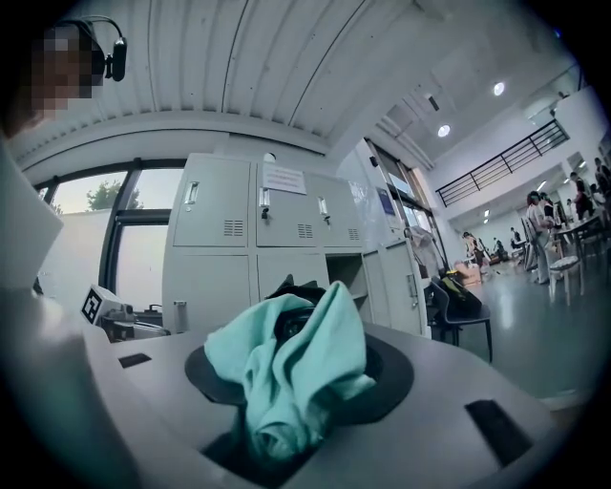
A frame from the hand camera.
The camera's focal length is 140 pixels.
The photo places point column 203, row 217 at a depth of 18.3 in.
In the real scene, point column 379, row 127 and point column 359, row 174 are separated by 115.6 in, point to point.
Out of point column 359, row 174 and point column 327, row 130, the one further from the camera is point column 359, row 174.
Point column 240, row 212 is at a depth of 20.9 in.
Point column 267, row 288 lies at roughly 19.3 in from the camera.
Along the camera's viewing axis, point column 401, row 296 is 21.7 in out.
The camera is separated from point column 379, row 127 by 122.8 in.
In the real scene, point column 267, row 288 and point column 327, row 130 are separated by 73.6 in, point to point.
